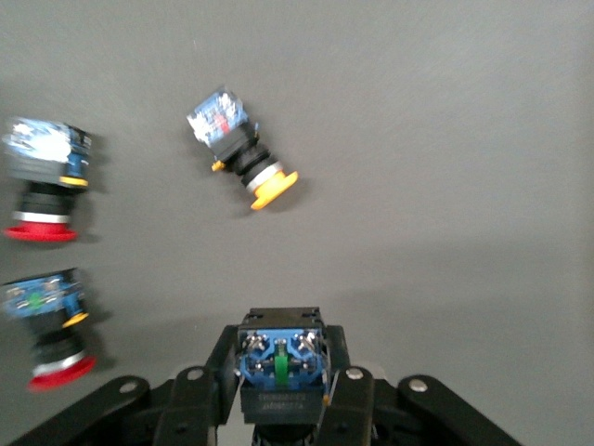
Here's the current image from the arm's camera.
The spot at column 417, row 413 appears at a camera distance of 4 inches.
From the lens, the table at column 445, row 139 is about 11 inches away.
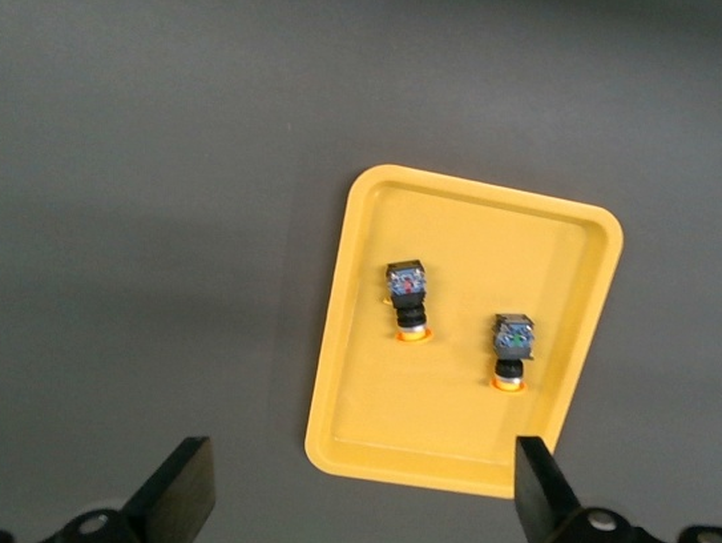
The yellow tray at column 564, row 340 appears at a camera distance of 21 inches.
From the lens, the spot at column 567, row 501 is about 4 inches away.
